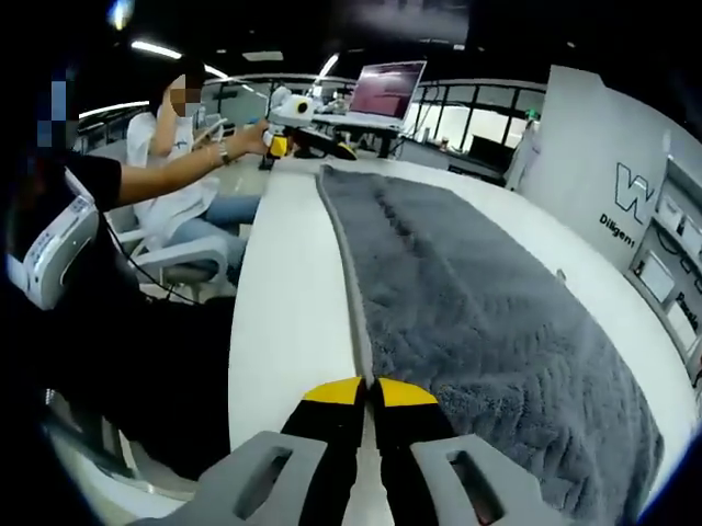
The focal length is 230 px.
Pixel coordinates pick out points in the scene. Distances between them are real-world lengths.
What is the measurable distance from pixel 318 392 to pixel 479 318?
13.9 cm

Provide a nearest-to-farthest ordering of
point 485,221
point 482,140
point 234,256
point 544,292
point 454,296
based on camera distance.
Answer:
1. point 454,296
2. point 544,292
3. point 485,221
4. point 234,256
5. point 482,140

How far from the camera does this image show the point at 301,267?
193 mm

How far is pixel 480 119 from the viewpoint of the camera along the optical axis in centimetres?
326.0

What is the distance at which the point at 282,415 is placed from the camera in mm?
96

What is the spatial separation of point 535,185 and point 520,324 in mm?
2857

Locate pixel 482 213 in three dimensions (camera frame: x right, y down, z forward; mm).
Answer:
(247, -128, 433)

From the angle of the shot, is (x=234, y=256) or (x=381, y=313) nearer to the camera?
(x=381, y=313)

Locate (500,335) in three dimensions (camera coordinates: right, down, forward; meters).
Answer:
(0.107, 0.049, 0.156)

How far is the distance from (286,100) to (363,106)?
1.592 ft

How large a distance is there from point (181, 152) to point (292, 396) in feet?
3.563

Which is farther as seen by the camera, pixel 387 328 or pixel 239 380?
pixel 387 328

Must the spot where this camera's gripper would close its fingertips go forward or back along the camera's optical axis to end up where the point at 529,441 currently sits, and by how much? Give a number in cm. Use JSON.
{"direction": "back", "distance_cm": 4.4}

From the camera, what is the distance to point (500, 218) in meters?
0.451

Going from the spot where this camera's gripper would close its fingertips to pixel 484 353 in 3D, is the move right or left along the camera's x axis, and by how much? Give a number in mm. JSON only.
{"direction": "right", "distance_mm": 72}

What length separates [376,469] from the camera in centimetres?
8.1

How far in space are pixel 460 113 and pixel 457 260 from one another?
5.178 m

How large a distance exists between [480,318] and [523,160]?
2.765m

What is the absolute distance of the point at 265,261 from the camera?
192 mm

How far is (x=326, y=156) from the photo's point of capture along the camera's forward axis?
626 mm

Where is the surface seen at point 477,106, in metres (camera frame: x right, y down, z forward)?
(2.186, -3.231, 3.226)

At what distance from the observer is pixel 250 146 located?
0.369 meters

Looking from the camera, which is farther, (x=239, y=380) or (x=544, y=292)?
(x=544, y=292)

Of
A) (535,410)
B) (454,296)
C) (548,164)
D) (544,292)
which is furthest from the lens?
(548,164)

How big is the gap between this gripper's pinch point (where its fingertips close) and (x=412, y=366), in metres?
0.017

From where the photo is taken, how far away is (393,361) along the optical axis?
0.425 ft

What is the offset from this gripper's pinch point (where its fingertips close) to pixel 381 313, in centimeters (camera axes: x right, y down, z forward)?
(0.0, -2.8, 3.1)
